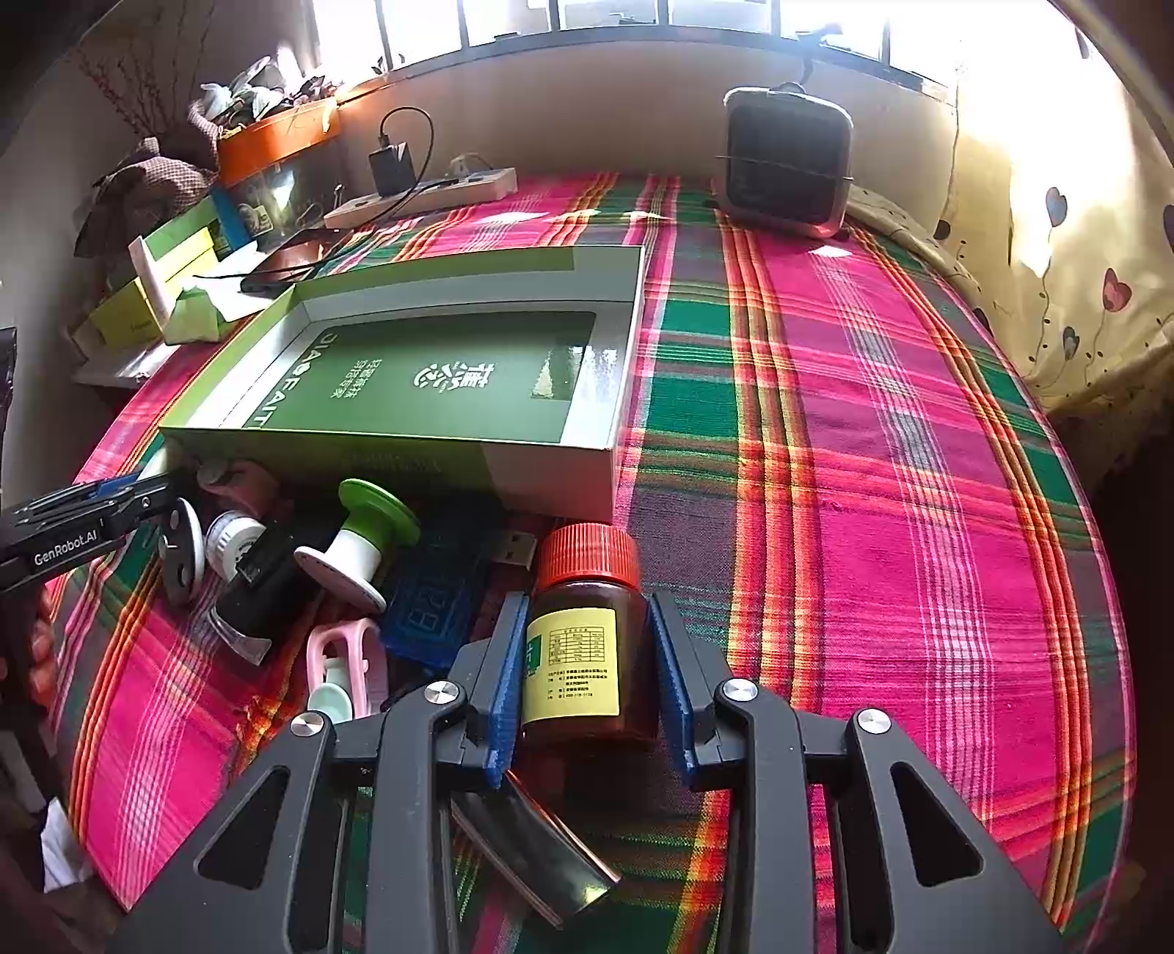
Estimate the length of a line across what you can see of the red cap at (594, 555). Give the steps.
Actual size ~ 2.5 cm
Endpoints: (539, 556), (637, 555)
Apparent size = sqrt((637 - 539)**2 + (556 - 555)**2) = 98 px
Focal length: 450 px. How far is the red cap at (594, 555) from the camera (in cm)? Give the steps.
Depth = focal length * actual size / apparent size = 450 * 2.5 / 98 = 11.5 cm
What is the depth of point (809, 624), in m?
0.121
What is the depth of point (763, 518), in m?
0.146
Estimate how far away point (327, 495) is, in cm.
16.7
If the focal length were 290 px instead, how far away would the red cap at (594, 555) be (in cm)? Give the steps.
Depth = focal length * actual size / apparent size = 290 * 2.5 / 98 = 7.4 cm
